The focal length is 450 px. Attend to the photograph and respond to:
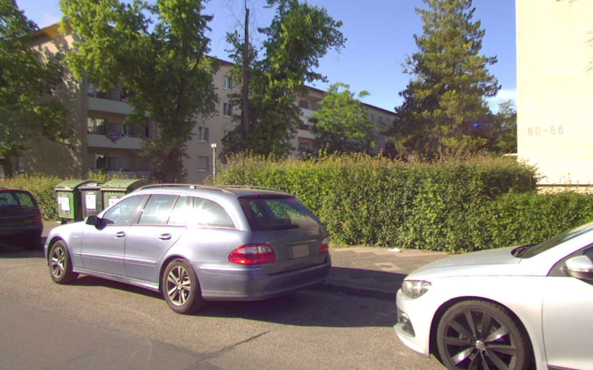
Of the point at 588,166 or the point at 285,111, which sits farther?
the point at 285,111

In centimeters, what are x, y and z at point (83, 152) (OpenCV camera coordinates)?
(-1583, -235, 3412)

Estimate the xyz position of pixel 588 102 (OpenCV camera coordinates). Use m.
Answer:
(10.30, -2.81, 15.18)

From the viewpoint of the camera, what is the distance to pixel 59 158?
35.6 meters

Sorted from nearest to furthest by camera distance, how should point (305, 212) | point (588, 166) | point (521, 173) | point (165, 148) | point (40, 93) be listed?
1. point (305, 212)
2. point (521, 173)
3. point (588, 166)
4. point (165, 148)
5. point (40, 93)

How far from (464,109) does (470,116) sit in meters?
1.06

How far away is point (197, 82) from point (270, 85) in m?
8.74

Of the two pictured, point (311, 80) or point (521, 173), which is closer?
point (521, 173)

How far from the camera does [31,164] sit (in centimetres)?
3814

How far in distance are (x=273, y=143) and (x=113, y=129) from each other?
1621cm

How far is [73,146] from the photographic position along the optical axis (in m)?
34.5

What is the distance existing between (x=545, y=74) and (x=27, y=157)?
128 ft

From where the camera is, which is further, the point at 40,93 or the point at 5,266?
the point at 40,93

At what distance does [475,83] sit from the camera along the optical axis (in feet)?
87.6

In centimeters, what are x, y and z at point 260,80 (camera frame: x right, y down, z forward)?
(-234, -673, 2949)

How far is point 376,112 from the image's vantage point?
7537 centimetres

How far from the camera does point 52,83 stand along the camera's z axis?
33.0m

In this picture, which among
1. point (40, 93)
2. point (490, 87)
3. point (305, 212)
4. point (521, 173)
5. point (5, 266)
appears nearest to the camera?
point (305, 212)

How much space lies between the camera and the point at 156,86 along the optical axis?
28.6 m

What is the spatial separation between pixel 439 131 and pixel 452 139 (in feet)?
8.13

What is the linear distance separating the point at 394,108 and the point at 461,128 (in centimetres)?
459

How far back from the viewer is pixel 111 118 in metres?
37.8

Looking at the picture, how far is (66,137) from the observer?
3106cm
